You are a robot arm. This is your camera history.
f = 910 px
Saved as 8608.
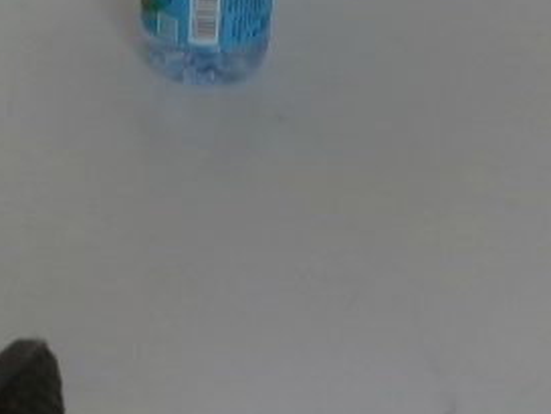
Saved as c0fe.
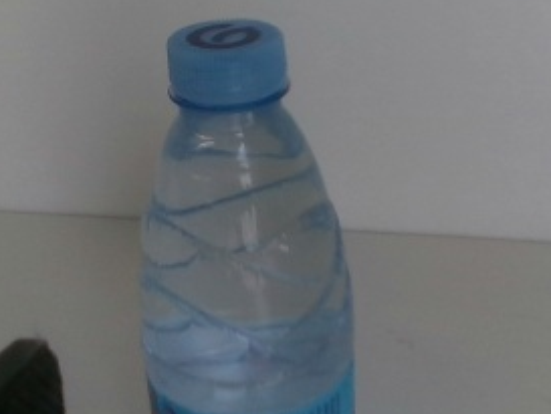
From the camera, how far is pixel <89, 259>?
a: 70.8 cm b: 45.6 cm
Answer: b
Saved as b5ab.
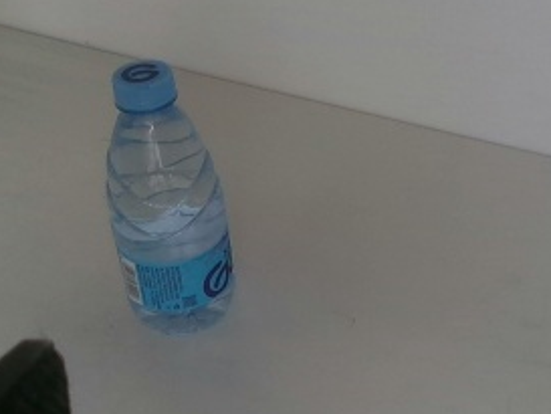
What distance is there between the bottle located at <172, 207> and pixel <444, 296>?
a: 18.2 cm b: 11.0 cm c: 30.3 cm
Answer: a
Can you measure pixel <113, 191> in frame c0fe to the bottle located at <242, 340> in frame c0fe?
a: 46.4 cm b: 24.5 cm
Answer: b
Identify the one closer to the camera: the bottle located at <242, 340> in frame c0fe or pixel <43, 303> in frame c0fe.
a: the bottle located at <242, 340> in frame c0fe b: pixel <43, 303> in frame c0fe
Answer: a
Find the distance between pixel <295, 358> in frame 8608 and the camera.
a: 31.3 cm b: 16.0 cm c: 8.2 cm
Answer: a
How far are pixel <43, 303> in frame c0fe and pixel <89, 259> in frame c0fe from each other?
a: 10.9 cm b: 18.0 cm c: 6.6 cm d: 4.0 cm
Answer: d
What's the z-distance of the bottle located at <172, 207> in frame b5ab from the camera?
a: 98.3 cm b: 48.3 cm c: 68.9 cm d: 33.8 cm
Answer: b
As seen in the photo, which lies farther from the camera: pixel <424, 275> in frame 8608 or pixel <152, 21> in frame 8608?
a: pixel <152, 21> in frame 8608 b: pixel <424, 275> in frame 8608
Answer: a
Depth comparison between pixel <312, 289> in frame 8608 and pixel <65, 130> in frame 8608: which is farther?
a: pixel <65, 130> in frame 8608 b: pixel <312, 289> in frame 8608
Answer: a
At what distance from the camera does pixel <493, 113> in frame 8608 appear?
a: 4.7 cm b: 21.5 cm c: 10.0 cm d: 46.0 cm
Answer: d
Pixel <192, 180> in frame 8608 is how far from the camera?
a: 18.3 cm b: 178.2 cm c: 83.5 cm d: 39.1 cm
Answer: d
